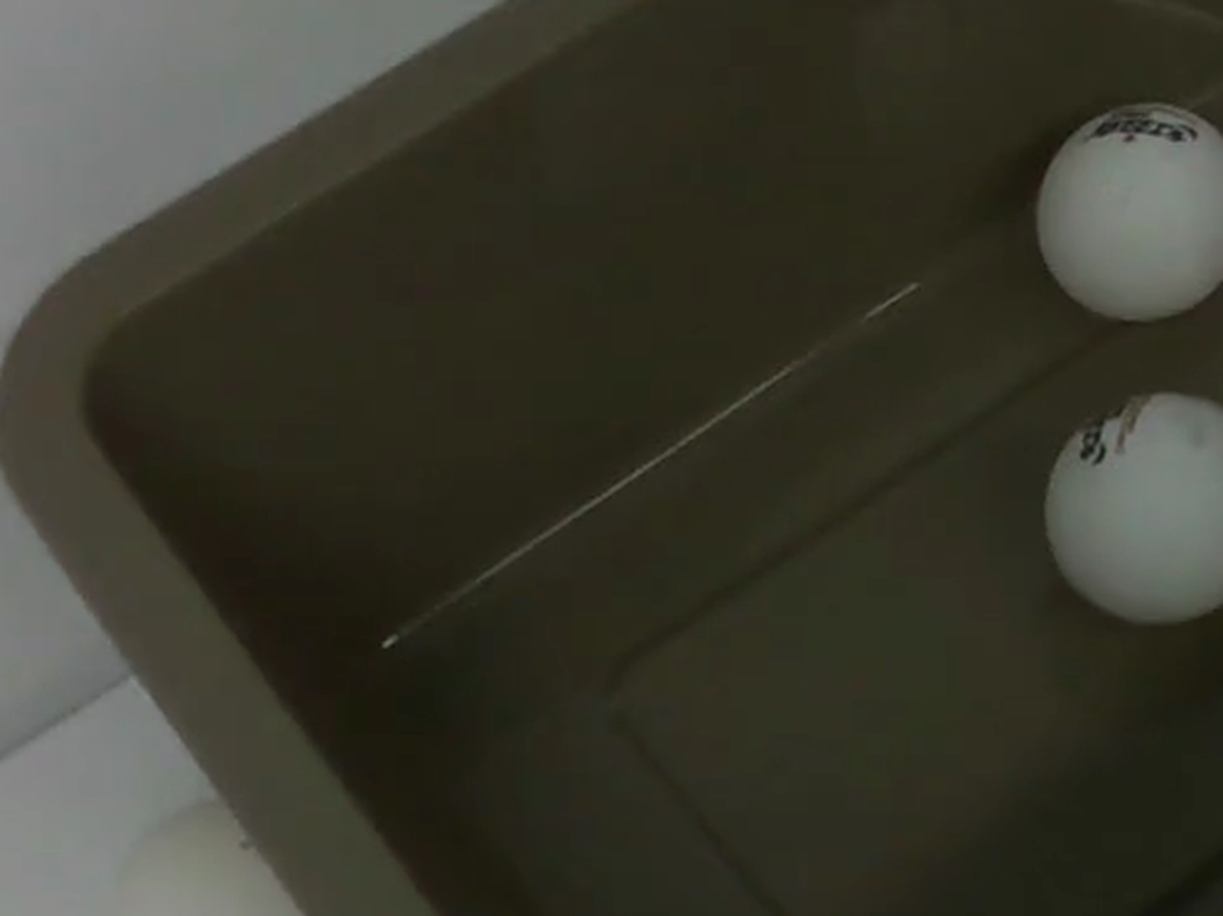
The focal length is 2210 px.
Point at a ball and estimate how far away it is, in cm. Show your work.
Pixel: (1145, 187)
Edges: (1065, 289), (1220, 135)
Span in pixels = √((1220 − 1065)² + (289 − 135)²) = 218 px
Physical span ≈ 3.8 cm
Distance = focal length × physical span / span in pixels = 2210 × 3.8 / 218 = 38.5 cm
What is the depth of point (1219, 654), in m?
0.391
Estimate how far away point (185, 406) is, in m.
0.345
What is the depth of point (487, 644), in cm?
40.4
